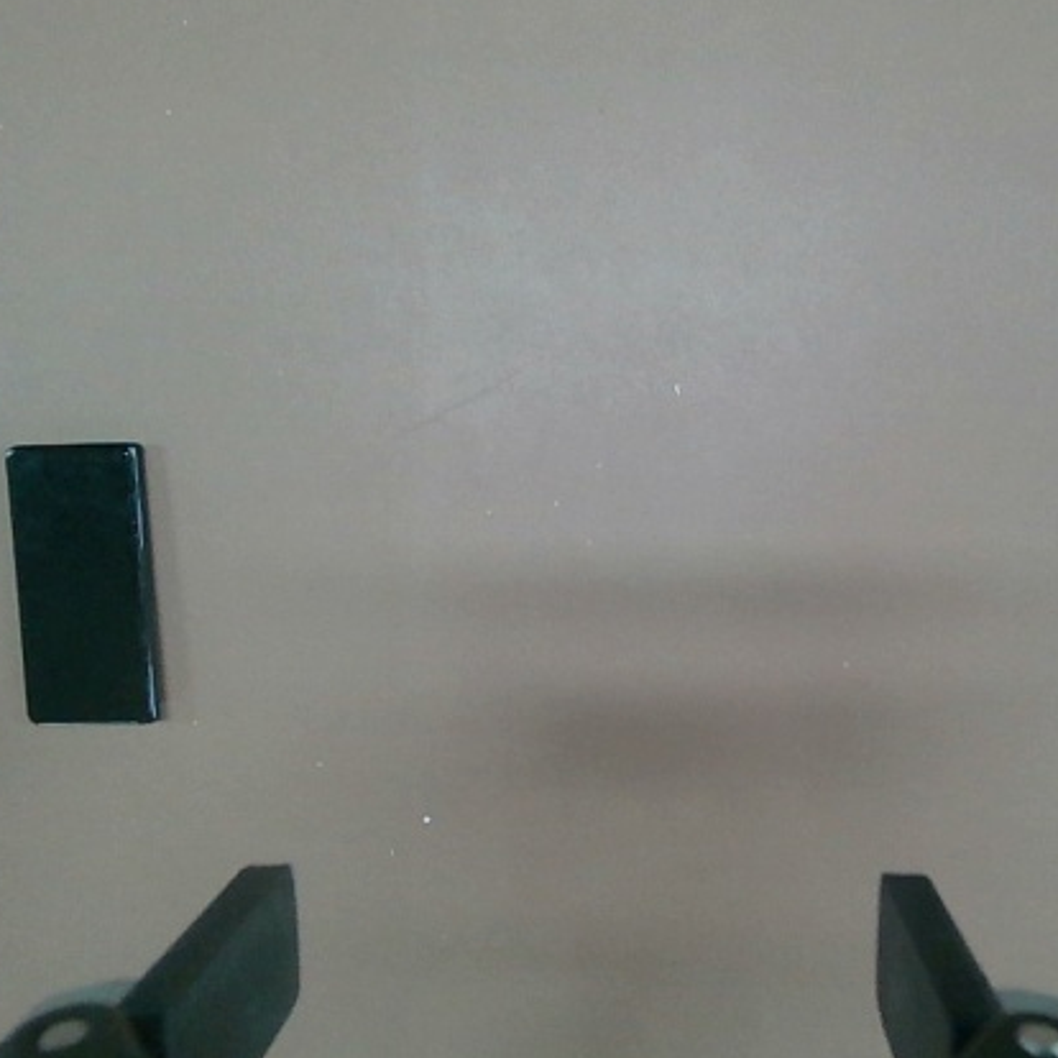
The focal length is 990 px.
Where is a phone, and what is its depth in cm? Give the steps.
Pixel: (80, 520)
Endpoints: (74, 446), (95, 722)
Span in pixels = sqrt((95 - 74)^2 + (722 - 446)^2) = 277 px
True span ≈ 15.5 cm
Distance = focal length * true span / span in pixels = 990 * 15.5 / 277 = 55.4 cm
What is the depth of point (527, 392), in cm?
54.1
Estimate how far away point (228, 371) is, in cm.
53.8
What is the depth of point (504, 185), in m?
0.527
